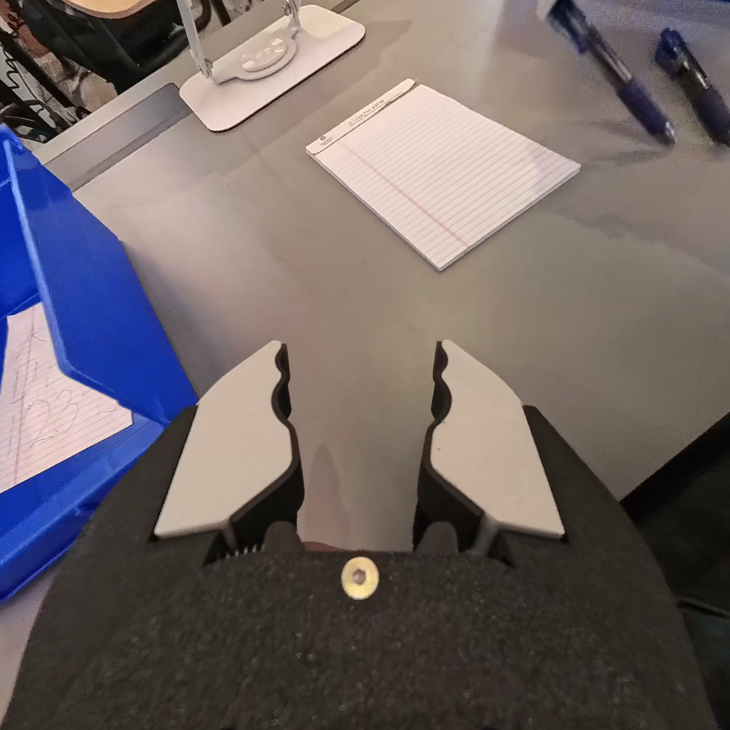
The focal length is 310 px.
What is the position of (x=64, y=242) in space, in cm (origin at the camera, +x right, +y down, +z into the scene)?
(-19.2, -7.8, 19.5)

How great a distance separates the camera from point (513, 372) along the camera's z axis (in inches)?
7.09

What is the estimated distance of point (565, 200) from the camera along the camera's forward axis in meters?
0.216

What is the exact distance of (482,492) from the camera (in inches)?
2.60

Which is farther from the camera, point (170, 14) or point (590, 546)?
point (170, 14)

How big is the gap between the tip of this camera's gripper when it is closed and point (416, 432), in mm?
69

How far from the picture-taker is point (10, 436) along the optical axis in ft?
0.817

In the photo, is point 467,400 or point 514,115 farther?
point 514,115

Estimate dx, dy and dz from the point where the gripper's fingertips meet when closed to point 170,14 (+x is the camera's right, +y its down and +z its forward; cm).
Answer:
(-79.4, -142.3, 110.9)

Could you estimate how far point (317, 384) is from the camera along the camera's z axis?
20.7cm

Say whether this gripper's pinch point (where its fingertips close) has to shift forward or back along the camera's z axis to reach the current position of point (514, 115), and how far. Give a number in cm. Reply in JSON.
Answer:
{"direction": "forward", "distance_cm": 11.7}

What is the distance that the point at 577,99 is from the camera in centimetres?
25.0

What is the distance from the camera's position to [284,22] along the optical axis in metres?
0.425

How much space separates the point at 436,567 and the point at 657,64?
40.2 centimetres

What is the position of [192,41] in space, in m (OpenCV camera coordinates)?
(-0.189, -0.355, 0.336)

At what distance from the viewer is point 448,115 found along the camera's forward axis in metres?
0.276

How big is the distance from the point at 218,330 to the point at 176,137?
31.1 cm

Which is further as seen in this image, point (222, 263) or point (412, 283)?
point (222, 263)

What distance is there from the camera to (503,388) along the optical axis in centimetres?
9.7

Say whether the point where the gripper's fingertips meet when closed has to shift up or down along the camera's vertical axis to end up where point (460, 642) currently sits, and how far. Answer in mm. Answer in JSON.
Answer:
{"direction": "down", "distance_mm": 48}

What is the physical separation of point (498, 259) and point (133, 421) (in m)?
0.290

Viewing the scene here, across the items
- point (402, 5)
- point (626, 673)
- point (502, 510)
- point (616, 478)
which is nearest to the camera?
point (626, 673)

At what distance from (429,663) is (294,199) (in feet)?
1.053

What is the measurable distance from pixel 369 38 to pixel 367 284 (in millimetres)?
355

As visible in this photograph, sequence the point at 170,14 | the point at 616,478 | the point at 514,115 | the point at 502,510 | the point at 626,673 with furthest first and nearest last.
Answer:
the point at 170,14 > the point at 514,115 > the point at 616,478 > the point at 502,510 > the point at 626,673

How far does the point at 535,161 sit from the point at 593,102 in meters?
0.077

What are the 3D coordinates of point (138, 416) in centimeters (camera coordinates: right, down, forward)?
(-17.0, 3.8, 22.9)
